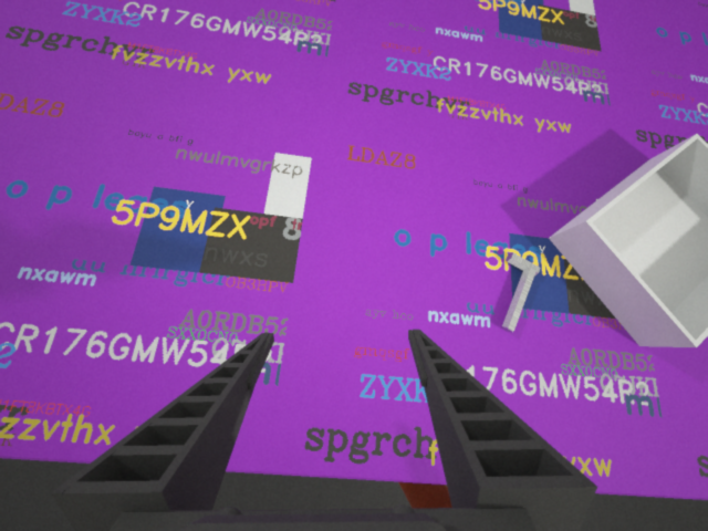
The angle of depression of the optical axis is 74 degrees.
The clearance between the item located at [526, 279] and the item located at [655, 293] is 1.2 inches.
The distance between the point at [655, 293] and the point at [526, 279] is 4.8 inches.
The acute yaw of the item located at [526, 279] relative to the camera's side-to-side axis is 61 degrees.
